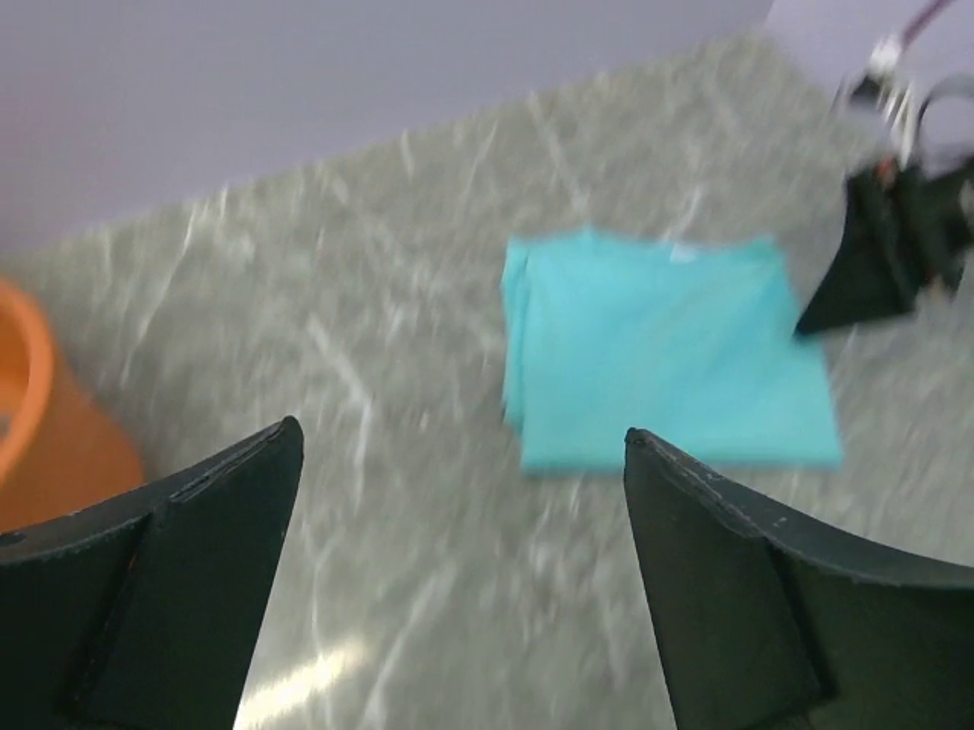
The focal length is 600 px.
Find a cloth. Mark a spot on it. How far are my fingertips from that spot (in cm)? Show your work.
Where the fingertips would meet: pixel (461, 439), depth ~ 14.9 cm
Cloth: pixel (664, 338), depth ~ 48.4 cm
Ahead = object depth - fingertip depth = 48.4 - 14.9 = 33.5 cm
Right of the fingertips ~ 15.2 cm
Down from the fingertips ~ -4.2 cm
Distance = sqrt(ahead**2 + right**2 + down**2) = sqrt(33.5**2 + 15.2**2 + (-4.2)**2) = 37.0 cm
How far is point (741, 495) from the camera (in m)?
0.100
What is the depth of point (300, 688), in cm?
35.2
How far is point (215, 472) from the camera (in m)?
0.108
